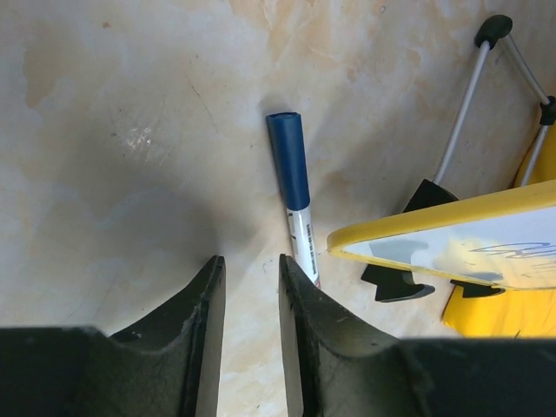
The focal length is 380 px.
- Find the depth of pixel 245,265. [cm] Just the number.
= 16.2
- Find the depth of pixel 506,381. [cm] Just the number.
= 3.2
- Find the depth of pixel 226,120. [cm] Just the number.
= 12.7
